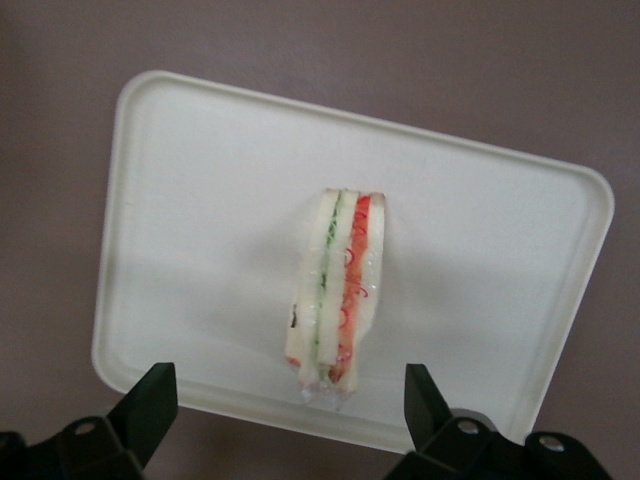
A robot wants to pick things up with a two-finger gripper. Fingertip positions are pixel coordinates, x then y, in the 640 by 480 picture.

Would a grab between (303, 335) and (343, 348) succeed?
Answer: No

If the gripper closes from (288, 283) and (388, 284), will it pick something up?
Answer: Yes

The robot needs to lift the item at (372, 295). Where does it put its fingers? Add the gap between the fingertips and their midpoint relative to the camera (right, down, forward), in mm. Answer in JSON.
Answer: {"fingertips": [[269, 306], [403, 318]], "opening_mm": 85, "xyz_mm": [8, 43, 247]}

